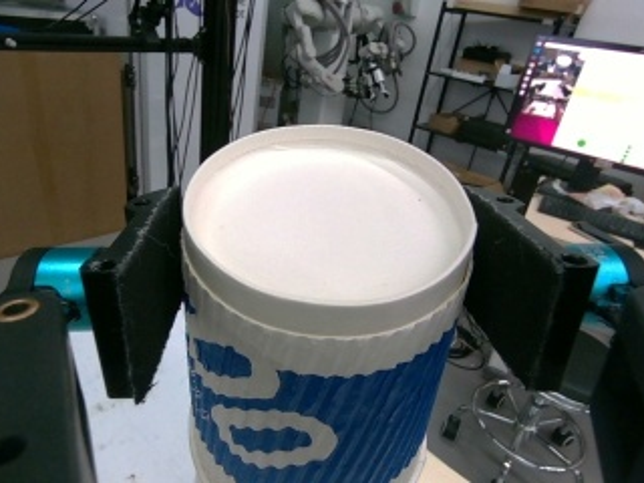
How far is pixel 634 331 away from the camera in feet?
0.22

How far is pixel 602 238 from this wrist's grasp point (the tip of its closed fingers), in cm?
147.7

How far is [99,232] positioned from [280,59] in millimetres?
1683

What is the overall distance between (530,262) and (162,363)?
679mm

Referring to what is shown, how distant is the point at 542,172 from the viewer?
8.664 ft

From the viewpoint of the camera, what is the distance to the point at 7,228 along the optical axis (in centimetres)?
182.3

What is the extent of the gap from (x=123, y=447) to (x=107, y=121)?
177.7cm

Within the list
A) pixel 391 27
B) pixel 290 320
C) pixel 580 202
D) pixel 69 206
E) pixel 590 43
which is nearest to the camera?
pixel 290 320

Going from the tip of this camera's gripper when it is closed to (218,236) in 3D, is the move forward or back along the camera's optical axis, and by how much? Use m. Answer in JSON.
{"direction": "back", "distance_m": 0.030}

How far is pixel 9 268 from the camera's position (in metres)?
1.81

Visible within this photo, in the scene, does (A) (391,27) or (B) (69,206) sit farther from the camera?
(A) (391,27)

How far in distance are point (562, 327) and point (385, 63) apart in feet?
11.19

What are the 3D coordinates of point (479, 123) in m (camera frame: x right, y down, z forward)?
(1.025, -0.772, 2.956)

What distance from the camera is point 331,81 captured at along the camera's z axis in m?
2.88

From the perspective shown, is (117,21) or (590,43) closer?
(590,43)

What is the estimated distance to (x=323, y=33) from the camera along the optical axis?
280.4 cm

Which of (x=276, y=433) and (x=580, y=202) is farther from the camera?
(x=580, y=202)

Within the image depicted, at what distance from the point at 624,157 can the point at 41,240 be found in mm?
2349

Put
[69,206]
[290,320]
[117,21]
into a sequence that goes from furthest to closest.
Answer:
1. [69,206]
2. [117,21]
3. [290,320]

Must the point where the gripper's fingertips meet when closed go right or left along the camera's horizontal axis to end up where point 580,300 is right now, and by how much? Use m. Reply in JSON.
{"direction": "right", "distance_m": 0.044}

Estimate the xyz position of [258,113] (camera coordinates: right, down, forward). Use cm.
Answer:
(-44.5, -88.6, 300.3)

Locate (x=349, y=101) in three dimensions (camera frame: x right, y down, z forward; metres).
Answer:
(0.214, -1.152, 3.628)

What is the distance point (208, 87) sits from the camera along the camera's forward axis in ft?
3.49

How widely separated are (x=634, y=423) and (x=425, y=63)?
11.434 ft

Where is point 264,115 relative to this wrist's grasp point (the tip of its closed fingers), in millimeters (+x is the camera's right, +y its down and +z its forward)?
(-407, -890, 2932)

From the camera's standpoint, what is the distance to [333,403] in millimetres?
81

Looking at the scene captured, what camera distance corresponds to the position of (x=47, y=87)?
1701mm
